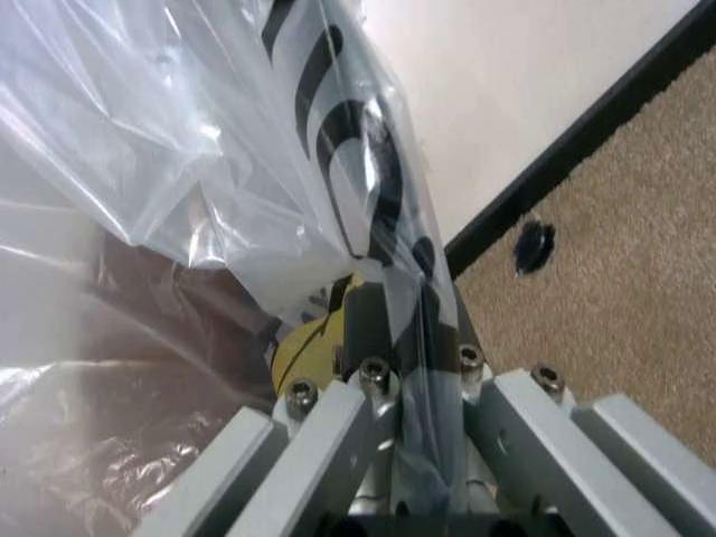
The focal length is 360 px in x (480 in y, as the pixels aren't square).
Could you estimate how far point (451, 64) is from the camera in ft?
1.174

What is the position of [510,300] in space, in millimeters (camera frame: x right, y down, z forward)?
(196, 28, 457)

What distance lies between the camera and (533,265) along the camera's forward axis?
44.8cm

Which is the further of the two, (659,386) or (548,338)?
(548,338)

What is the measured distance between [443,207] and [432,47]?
15.4cm

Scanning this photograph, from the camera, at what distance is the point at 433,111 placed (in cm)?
38.2

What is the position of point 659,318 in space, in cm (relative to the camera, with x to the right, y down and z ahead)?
(29.3, 3.4, 34.6)

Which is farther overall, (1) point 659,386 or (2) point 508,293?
(2) point 508,293

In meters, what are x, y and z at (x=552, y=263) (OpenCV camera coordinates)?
(0.237, -0.007, 0.434)

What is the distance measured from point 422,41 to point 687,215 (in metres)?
0.293

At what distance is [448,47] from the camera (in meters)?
0.348

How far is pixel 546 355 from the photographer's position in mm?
408

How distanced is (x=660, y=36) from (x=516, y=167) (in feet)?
0.553

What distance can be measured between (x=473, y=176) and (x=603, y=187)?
148 millimetres

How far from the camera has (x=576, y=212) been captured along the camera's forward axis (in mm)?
432

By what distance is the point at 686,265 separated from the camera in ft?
1.129

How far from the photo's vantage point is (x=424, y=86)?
0.365 m

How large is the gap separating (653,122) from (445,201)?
236 mm

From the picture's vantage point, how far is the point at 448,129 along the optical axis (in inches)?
15.63

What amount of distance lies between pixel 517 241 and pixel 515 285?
0.152 feet

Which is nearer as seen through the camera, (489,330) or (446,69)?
(446,69)
